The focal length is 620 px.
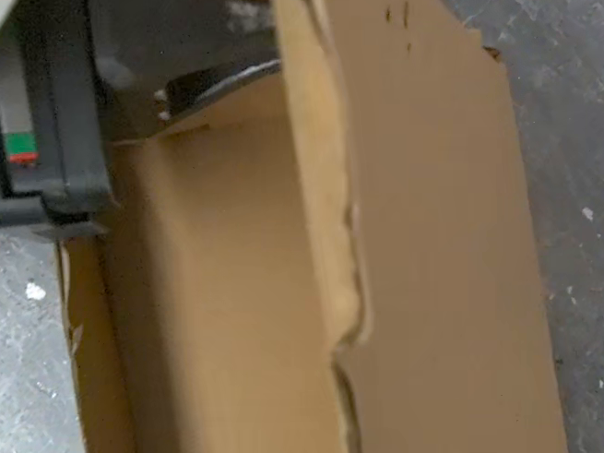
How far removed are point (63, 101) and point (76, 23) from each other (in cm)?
1.7

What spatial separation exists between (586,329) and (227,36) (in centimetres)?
22.0

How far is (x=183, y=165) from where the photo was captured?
0.286 m

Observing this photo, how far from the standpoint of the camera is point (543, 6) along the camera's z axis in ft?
1.013

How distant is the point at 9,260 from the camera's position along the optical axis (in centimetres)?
28.0

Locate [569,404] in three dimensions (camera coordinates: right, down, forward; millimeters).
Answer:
(133, 83, 285)

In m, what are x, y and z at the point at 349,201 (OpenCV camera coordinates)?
(0.007, -0.003, 0.085)

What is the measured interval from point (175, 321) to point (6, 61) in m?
0.144

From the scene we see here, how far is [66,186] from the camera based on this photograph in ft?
0.504

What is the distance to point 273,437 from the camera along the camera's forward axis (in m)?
0.273

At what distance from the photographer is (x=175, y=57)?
6.67 inches

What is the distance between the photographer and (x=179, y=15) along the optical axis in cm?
16.7

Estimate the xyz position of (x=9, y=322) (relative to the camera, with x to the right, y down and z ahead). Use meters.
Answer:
(-0.118, 0.039, 0.277)

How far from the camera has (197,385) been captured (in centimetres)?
27.5

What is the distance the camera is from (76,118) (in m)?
0.155
